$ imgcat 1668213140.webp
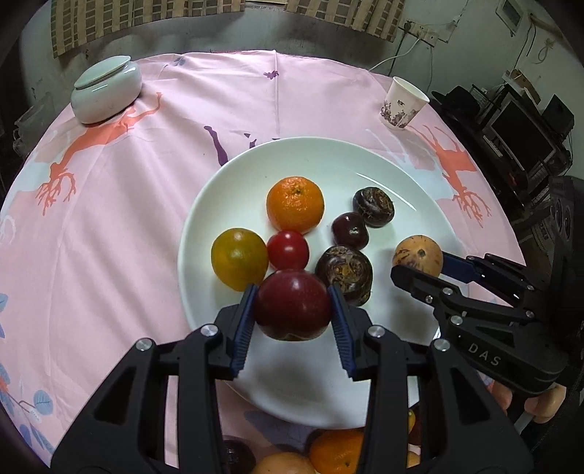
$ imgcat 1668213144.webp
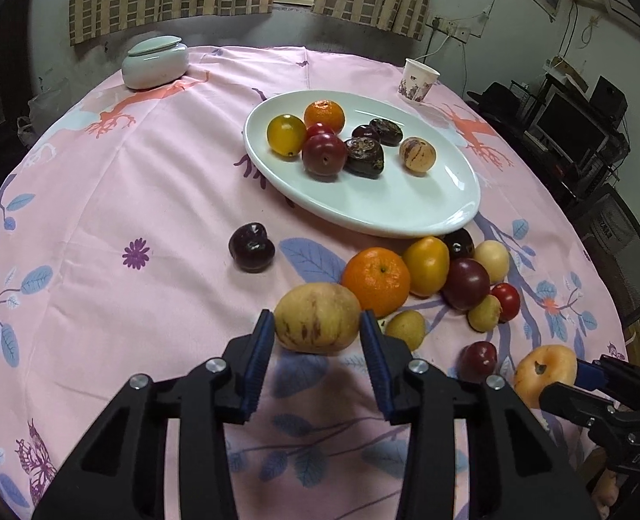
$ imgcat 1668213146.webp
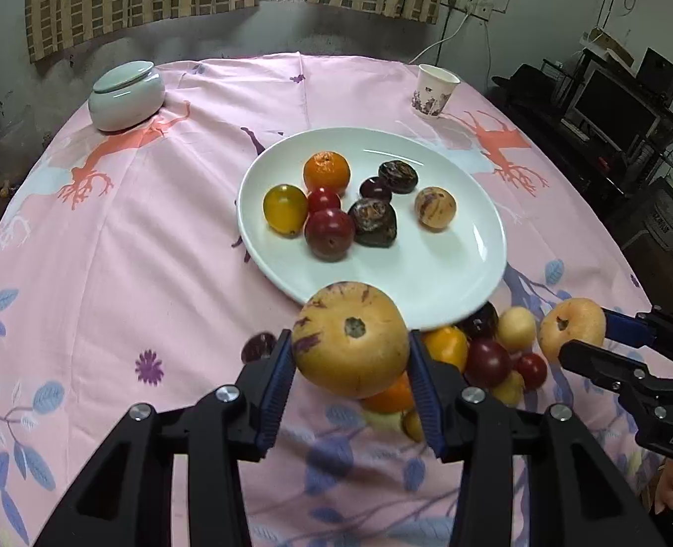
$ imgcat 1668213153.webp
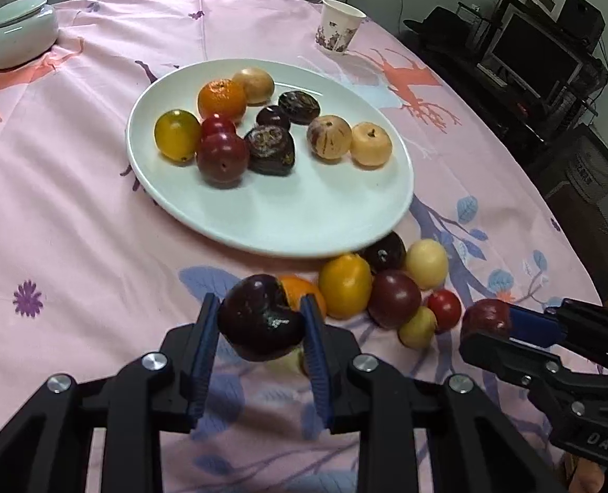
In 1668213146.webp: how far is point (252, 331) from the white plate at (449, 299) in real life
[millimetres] 161 millimetres
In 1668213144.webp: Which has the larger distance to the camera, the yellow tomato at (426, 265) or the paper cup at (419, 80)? The paper cup
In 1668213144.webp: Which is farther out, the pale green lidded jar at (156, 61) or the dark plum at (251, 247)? The pale green lidded jar
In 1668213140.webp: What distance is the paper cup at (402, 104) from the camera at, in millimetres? 286 millimetres
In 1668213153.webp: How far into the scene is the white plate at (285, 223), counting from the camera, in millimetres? 242 millimetres
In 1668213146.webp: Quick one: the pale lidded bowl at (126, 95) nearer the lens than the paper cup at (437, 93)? Yes
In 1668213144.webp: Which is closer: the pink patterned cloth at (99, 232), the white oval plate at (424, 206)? The pink patterned cloth
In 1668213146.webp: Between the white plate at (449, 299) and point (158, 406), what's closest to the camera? Point (158, 406)
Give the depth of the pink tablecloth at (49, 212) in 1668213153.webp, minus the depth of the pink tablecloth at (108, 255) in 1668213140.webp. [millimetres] 40 millimetres
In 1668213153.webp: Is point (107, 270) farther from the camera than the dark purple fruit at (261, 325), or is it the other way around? Point (107, 270)
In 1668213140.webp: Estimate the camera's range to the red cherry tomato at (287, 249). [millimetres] 152 millimetres
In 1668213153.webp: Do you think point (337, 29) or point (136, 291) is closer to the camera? Point (136, 291)
